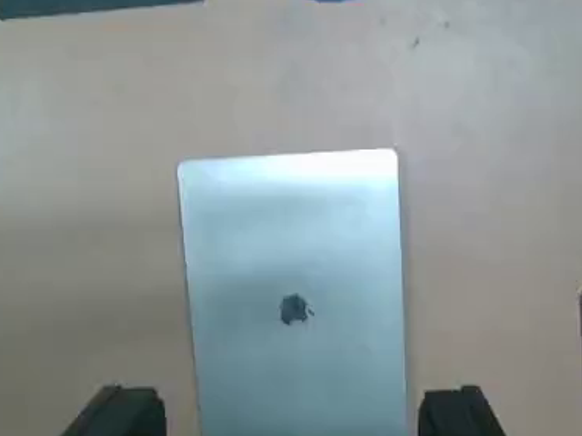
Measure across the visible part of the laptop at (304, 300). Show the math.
Actual span ≈ 21.1 cm
Edges: (190, 306), (402, 296)
Span in pixels = sqrt((402 - 190)^2 + (306 - 296)^2) = 212 px
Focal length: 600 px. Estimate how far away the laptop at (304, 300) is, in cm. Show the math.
Distance from the camera = focal length * actual span / span in pixels = 600 * 21.1 / 212 = 59.7 cm
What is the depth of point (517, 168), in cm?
58.0
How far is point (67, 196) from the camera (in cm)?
58.9
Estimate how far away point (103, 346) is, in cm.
60.9
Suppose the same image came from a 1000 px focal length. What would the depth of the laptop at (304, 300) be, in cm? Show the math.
Distance from the camera = focal length * actual span / span in pixels = 1000 * 21.1 / 212 = 99.5 cm
